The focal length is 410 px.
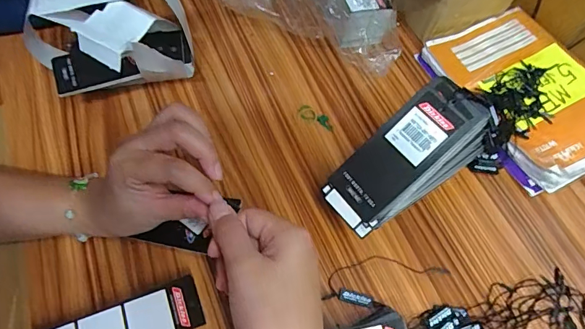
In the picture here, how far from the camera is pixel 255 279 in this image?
0.722 feet

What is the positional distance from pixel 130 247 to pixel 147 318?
6.8cm

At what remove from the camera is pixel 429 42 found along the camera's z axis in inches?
18.52

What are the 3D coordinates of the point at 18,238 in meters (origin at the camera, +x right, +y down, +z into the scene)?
(-0.218, 0.059, 0.326)

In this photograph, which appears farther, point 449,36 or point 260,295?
point 449,36

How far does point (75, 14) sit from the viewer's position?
1.205 feet

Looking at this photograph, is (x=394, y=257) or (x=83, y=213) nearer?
(x=83, y=213)

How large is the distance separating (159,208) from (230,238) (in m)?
0.076

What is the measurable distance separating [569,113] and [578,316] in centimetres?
20.7

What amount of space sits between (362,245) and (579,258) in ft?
0.647

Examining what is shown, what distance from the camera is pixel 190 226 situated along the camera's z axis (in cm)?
32.7

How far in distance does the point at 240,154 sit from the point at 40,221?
178mm

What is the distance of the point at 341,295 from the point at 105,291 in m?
0.193

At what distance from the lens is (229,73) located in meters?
0.456

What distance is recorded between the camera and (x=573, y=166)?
40.0 centimetres

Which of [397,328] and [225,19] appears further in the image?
[225,19]

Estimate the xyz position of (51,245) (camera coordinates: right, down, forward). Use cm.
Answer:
(-20.3, 6.8, 34.5)

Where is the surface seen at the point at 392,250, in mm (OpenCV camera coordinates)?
(88, 75, 361)

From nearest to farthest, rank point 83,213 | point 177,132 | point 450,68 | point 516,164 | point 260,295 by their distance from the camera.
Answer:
point 260,295
point 177,132
point 83,213
point 516,164
point 450,68

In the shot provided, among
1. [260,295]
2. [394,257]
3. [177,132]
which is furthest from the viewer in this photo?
[394,257]

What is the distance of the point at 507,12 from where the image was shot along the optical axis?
0.497 m

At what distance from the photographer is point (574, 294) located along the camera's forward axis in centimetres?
35.0

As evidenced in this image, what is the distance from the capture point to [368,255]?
0.358 meters
